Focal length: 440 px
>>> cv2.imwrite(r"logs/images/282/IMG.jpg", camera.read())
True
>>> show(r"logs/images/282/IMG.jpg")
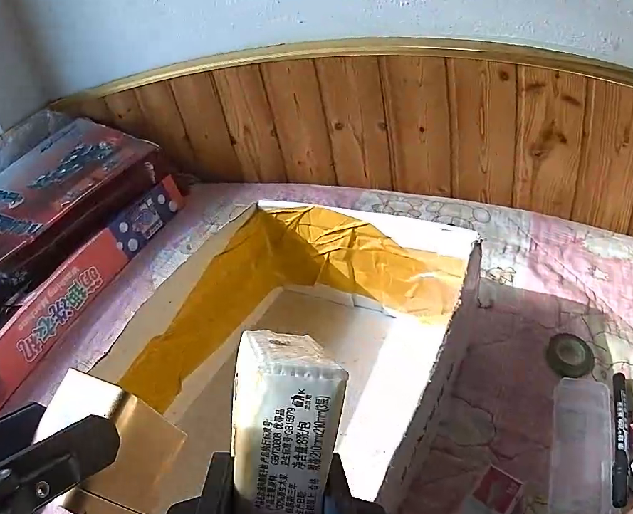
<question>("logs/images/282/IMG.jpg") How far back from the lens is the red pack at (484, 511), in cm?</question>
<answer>about 25.6 cm</answer>
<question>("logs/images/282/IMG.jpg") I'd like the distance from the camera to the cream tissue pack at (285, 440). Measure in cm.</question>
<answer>about 9.1 cm</answer>
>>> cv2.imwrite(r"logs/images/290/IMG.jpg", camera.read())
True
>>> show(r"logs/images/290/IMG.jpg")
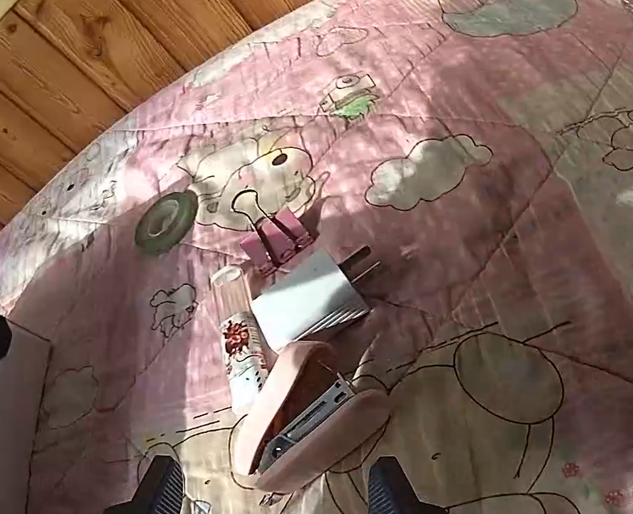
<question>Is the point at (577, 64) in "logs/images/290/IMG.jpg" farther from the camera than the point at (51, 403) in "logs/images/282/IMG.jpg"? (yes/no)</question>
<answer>yes</answer>
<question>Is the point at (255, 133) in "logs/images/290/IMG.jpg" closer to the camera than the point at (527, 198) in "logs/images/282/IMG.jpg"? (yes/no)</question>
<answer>yes</answer>
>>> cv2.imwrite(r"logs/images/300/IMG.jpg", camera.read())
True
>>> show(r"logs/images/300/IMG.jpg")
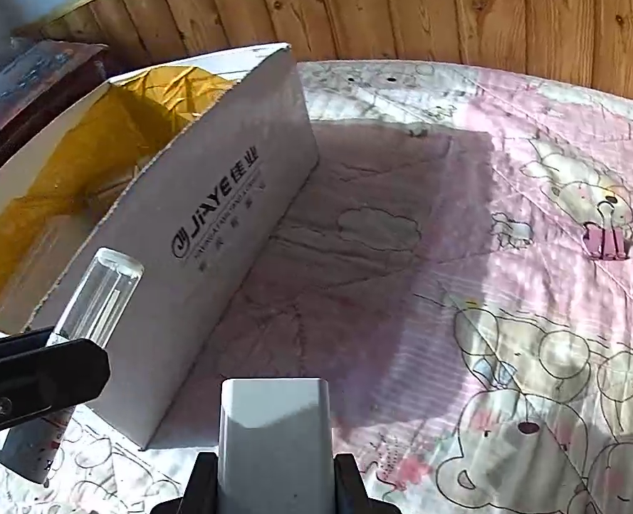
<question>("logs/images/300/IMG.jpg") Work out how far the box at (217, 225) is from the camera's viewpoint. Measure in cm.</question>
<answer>about 27.5 cm</answer>
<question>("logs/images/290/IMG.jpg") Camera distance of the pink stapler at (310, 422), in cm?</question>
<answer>about 14.8 cm</answer>
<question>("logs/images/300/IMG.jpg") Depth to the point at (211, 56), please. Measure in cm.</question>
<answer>about 36.6 cm</answer>
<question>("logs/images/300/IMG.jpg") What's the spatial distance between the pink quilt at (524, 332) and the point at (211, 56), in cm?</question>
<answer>about 33.7 cm</answer>
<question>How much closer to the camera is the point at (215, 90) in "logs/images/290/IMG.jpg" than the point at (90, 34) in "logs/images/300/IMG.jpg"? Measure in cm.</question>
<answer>33.3 cm</answer>
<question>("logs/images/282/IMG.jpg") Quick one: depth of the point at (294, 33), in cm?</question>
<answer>about 57.7 cm</answer>
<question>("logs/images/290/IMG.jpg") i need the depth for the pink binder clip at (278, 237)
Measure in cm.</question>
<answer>about 22.5 cm</answer>
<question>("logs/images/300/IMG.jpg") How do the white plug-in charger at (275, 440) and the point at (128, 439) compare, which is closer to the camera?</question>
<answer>the white plug-in charger at (275, 440)</answer>
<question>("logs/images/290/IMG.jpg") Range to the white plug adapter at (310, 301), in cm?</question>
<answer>about 17.9 cm</answer>
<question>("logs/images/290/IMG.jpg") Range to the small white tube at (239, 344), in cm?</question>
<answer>about 19.6 cm</answer>
